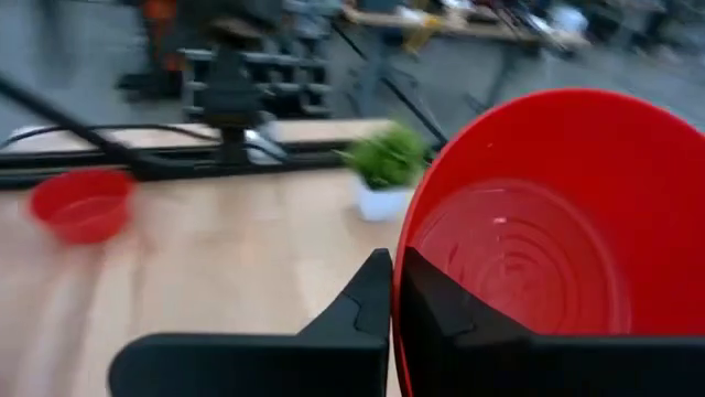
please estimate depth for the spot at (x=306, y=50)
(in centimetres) I'd estimate 209.3 centimetres.
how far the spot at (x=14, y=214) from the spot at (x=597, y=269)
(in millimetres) Around 647 millimetres.
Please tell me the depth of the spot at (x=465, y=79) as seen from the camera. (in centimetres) Around 366.7 centimetres.
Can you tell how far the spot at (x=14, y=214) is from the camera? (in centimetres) About 47.4 centimetres from the camera.
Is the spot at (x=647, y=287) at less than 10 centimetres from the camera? no
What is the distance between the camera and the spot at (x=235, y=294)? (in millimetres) Approximately 433 millimetres.
